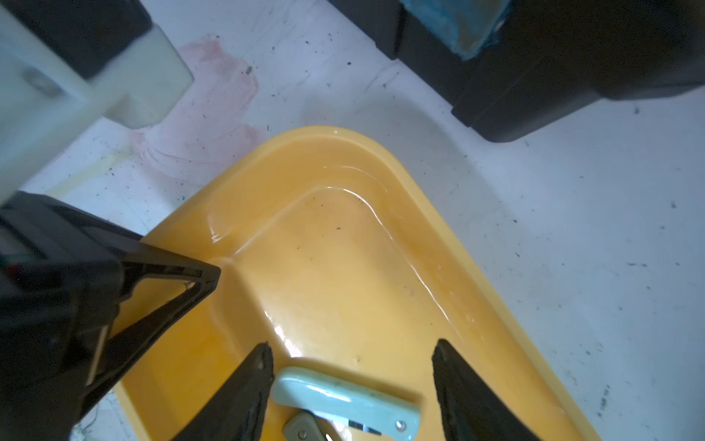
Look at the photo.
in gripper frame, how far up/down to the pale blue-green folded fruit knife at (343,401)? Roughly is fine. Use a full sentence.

The gripper's vertical error to the pale blue-green folded fruit knife at (343,401), expressed in its own frame, is 8 centimeters down.

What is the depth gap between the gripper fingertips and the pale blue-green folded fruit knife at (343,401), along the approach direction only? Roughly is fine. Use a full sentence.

The along-axis distance from the fingertips to the pale blue-green folded fruit knife at (343,401) works out to 3 centimeters.

